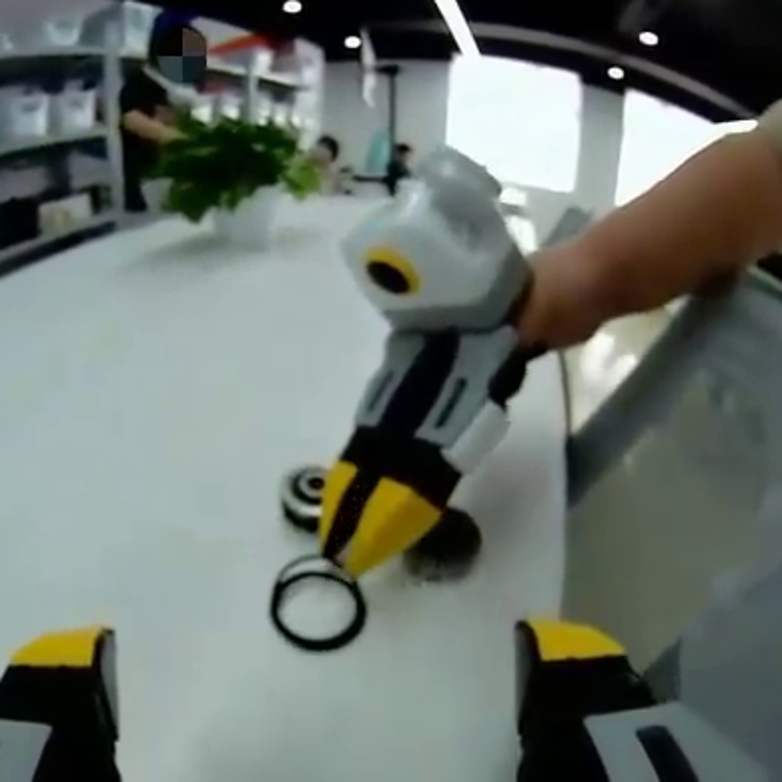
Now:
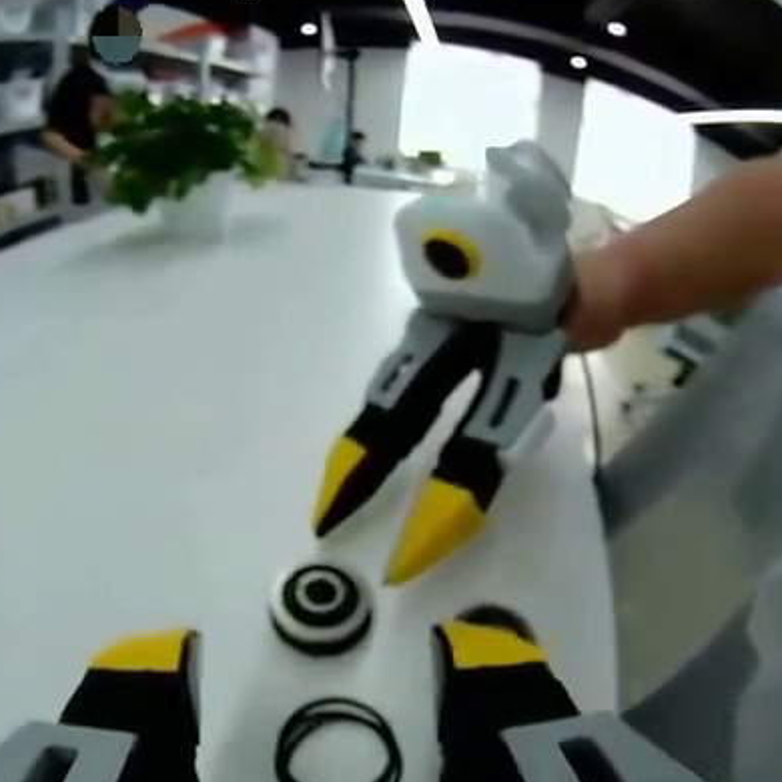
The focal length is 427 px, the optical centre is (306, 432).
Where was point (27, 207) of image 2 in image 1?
[82, 212]
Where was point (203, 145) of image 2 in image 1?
[251, 161]
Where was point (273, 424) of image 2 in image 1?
[299, 388]
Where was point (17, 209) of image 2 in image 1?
[72, 213]
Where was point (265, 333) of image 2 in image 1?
[299, 324]
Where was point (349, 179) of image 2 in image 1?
[393, 192]
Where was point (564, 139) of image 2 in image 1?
[605, 150]
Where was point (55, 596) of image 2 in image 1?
[119, 496]
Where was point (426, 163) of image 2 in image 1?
hidden
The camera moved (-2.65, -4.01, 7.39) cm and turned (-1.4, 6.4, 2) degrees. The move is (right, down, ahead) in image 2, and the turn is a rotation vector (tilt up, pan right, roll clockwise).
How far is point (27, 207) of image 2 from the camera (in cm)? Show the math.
Same point in image 1: (82, 212)
Lens distortion: too large to triangulate
Depth ~ 176.8 cm
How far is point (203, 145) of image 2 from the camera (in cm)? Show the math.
Same point in image 1: (251, 161)
Lens distortion: too large to triangulate
Depth ~ 58.2 cm
